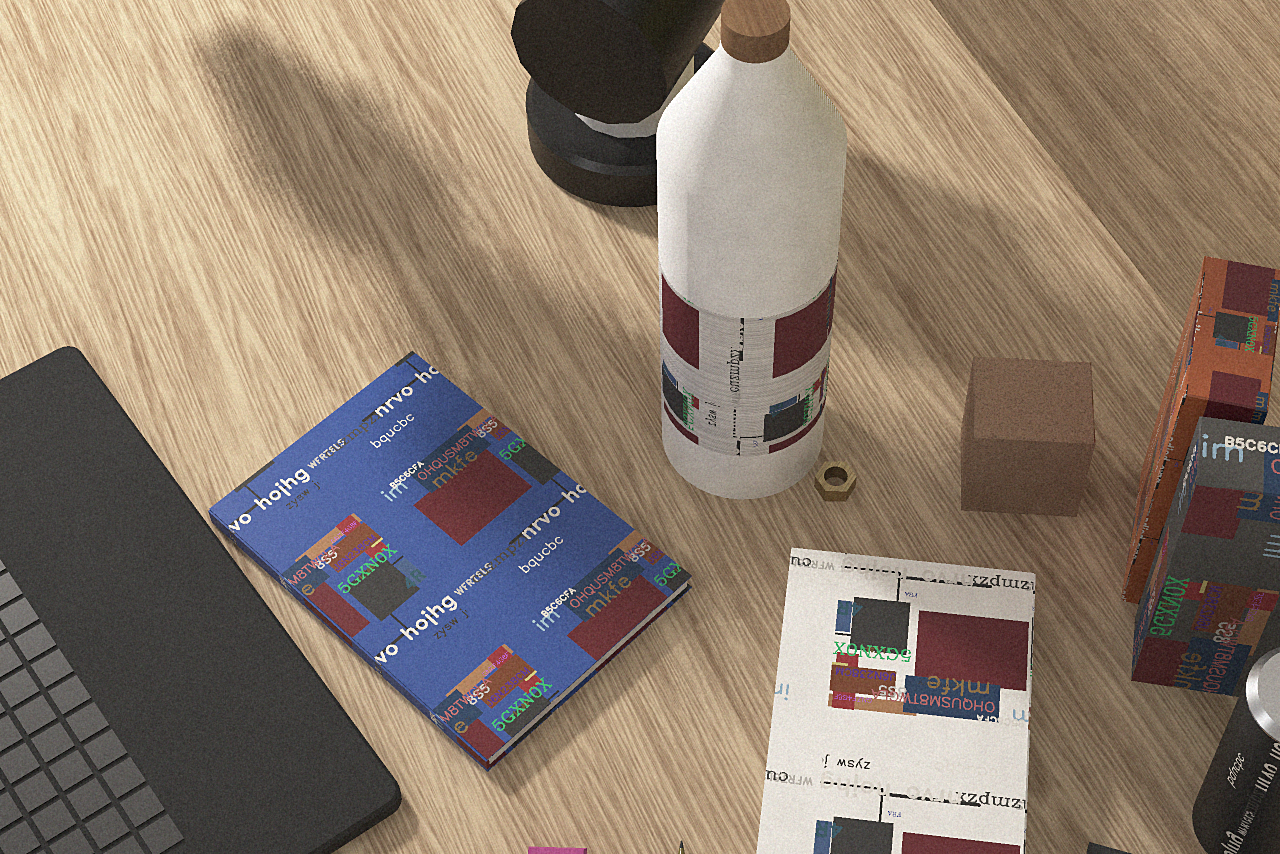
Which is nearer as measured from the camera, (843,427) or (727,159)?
(727,159)

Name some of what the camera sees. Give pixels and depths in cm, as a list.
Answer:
- box (1026, 436): 110.1 cm
- book (451, 556): 113.2 cm

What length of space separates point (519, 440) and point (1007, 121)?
37.7 cm

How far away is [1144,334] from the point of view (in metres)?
1.22

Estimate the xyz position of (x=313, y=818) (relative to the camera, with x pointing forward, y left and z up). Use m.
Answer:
(1.047, 0.157, -0.188)

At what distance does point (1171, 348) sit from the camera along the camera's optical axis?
47.96 inches

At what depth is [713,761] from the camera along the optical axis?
1.07 m

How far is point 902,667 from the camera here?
3.502ft

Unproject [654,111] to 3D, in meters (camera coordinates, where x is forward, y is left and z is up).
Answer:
(1.215, -0.008, 0.176)

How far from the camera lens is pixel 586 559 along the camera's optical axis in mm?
1130

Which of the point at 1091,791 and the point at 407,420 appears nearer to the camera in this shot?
the point at 1091,791

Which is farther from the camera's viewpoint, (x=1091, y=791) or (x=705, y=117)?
(x=1091, y=791)

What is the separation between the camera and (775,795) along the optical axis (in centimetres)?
102.8

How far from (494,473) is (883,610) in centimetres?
22.4

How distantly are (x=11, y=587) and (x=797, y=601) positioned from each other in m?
0.41

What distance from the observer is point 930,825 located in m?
1.02

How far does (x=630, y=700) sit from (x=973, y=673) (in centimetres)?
17.1

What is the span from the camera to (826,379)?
1.13 m
